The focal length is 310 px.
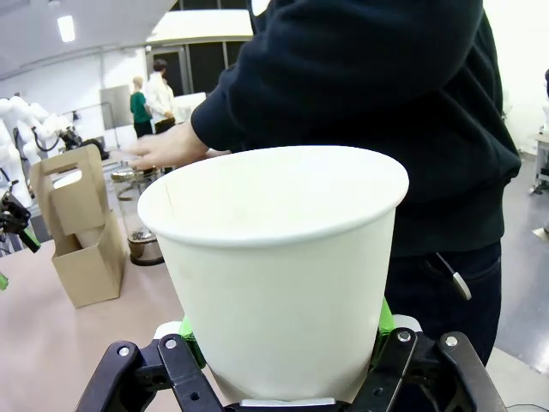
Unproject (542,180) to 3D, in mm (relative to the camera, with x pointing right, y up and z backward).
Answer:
(3172, 373, -2709)

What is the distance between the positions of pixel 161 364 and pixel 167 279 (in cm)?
41.1

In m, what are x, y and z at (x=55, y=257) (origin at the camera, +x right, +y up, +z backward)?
(-0.313, -0.065, -0.369)

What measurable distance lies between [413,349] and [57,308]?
0.52 metres

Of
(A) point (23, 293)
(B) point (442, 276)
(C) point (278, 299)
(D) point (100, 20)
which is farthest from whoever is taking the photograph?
(D) point (100, 20)

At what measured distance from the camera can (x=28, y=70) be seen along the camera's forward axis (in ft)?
13.71

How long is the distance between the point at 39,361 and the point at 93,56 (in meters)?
6.45

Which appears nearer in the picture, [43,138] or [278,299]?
[278,299]

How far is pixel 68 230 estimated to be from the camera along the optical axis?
454mm

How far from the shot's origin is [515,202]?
2.67 m

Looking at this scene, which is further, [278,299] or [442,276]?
[442,276]

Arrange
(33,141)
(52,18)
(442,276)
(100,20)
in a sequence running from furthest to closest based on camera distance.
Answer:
1. (100,20)
2. (52,18)
3. (33,141)
4. (442,276)

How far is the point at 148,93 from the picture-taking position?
3648 millimetres

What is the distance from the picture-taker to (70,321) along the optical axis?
37.5 centimetres

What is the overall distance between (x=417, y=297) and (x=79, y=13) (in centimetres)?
454.8

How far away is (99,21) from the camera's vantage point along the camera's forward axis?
343.2 centimetres

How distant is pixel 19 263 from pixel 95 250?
391 millimetres

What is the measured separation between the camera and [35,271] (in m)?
0.52

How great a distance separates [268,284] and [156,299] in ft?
1.34

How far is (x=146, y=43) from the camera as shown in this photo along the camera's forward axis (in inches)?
206.61

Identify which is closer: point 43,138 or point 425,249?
point 425,249

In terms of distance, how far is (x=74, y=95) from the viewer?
4864mm

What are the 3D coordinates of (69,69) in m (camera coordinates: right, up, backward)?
(-3.938, 2.730, -4.662)
